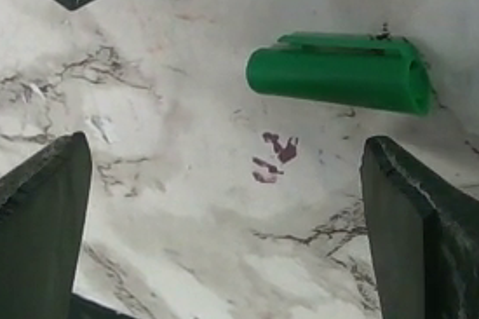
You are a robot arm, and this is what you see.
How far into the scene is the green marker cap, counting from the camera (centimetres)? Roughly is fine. 14 centimetres.
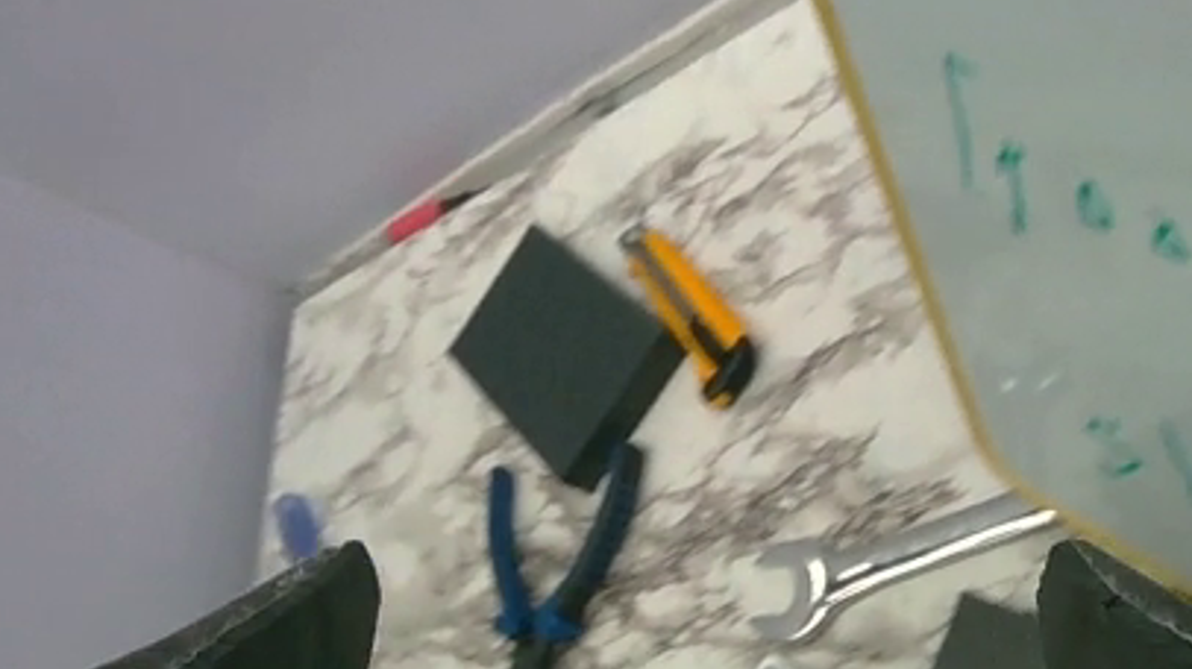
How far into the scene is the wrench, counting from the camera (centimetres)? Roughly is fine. 51 centimetres.
